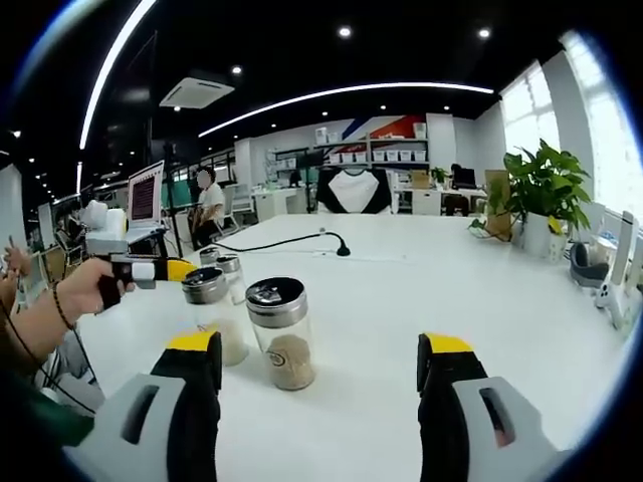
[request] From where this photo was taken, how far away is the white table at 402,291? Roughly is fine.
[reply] About 0.37 m
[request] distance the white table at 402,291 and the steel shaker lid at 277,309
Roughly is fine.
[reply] About 0.28 m
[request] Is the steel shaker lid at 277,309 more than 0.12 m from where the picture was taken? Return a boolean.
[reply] True
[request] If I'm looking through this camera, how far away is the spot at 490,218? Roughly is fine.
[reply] About 0.59 m
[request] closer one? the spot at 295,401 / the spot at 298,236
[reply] The spot at 295,401
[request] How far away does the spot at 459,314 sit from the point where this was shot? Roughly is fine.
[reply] About 0.27 m
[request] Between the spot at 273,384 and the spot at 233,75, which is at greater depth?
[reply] The spot at 233,75
